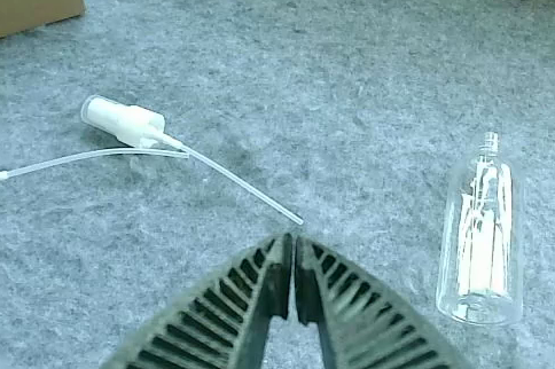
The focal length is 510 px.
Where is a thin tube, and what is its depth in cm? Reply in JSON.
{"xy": [106, 150], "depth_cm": 26.8}
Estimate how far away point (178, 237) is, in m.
0.269
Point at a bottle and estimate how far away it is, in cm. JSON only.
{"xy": [481, 269], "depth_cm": 28.6}
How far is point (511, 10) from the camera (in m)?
0.425
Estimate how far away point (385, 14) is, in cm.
39.5
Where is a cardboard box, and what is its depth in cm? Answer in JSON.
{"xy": [1, 6], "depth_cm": 29.8}
